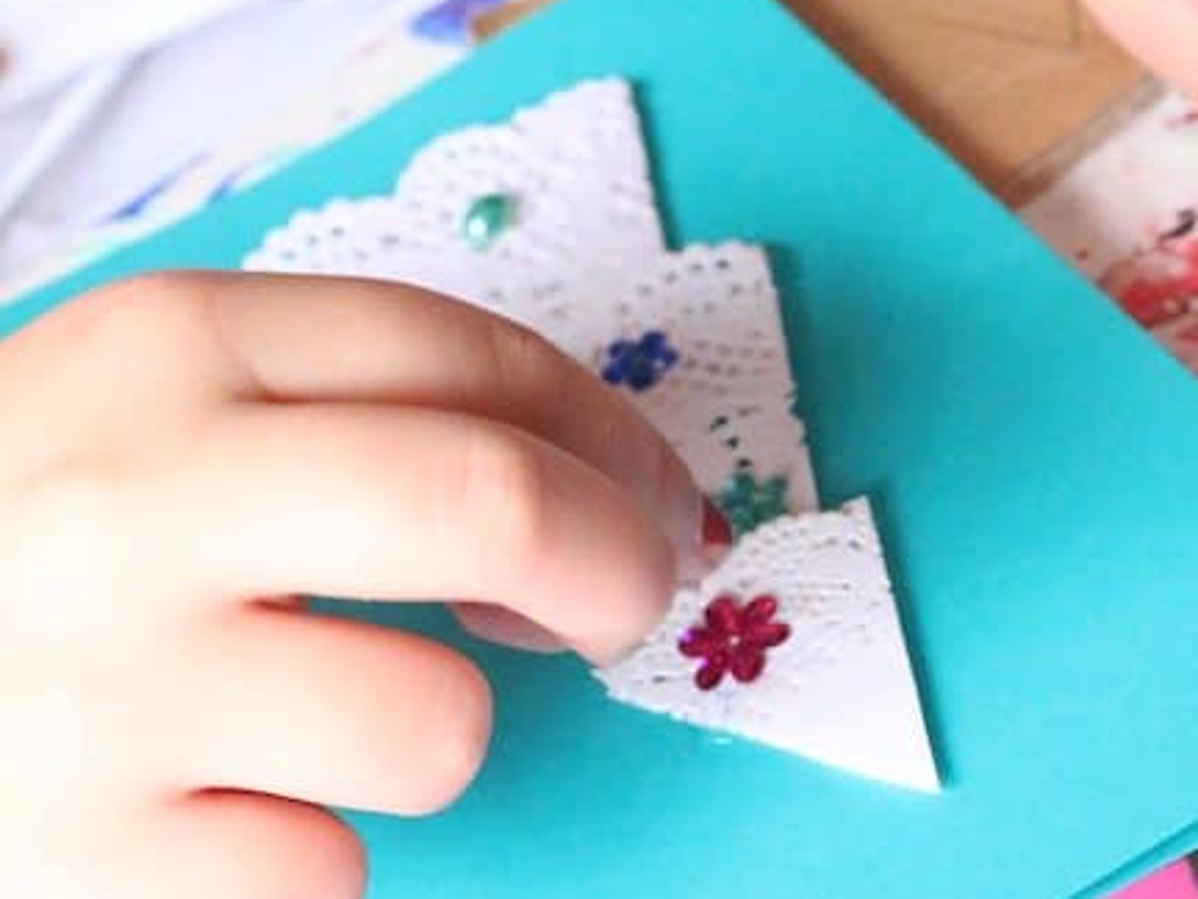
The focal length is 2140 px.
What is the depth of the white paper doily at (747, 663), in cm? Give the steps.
Endpoints: (597, 676), (915, 676)
Physical size ≈ 6.2 cm
Size in the image = 915 − 597 = 318 px
Distance from the camera = focal length × physical size / size in the image = 2140 × 6.2 / 318 = 41.7 cm
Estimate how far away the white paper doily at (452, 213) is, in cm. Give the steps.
Endpoints: (246, 268), (641, 122)
Physical size ≈ 10.5 cm
Size in the image = √((641 − 246)² + (268 − 122)²) = 421 px
Distance from the camera = focal length × physical size / size in the image = 2140 × 10.5 / 421 = 53.4 cm
